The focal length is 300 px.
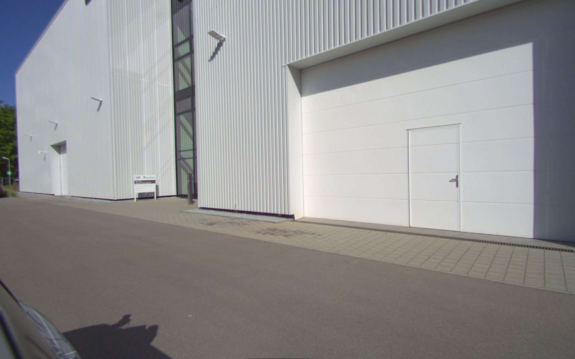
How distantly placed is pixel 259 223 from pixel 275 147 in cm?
221

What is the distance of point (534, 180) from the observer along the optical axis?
18.2 feet

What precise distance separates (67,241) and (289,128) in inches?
246

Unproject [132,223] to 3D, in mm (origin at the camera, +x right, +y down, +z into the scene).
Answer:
(-4812, 1393, 9571)

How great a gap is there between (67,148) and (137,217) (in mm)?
17180

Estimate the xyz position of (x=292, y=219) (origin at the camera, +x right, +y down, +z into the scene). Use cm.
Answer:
(28, 117, 878)

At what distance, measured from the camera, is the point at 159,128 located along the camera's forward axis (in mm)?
19258

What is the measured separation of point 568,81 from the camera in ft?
17.1

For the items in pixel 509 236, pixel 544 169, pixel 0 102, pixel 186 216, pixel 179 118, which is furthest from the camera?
pixel 0 102

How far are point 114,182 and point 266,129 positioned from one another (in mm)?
12367

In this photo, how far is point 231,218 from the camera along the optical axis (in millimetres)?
9421

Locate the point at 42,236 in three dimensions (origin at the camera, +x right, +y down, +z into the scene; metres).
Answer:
(-6.42, 1.51, 8.00)

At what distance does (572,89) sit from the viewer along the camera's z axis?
5188 millimetres

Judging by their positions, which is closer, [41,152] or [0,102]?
[41,152]

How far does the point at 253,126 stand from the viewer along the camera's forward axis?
31.1 feet

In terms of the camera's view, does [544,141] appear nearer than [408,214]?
Yes

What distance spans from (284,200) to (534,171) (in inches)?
222

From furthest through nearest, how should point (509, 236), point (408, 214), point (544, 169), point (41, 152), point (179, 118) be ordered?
point (41, 152) > point (179, 118) > point (408, 214) > point (509, 236) > point (544, 169)

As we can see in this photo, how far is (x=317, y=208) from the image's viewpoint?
8762 millimetres

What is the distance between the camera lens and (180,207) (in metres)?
14.1

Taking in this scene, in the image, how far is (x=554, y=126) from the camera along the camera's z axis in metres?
5.33

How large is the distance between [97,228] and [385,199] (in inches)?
324
